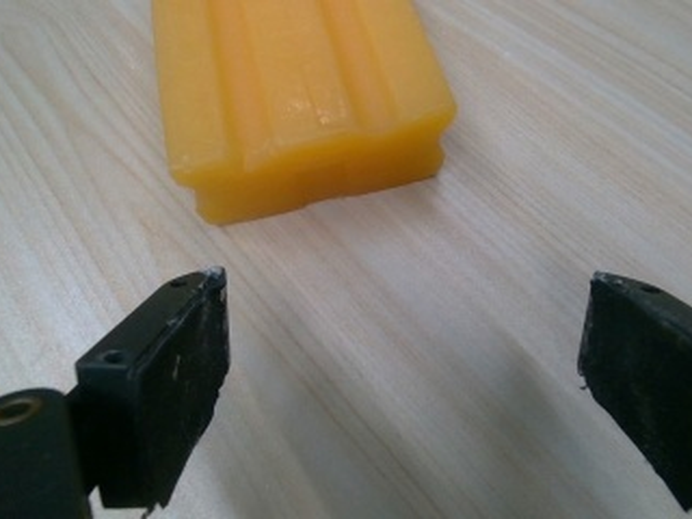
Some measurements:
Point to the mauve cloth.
No mauve cloth in view

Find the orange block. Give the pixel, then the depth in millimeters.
[295, 91], 117 millimeters

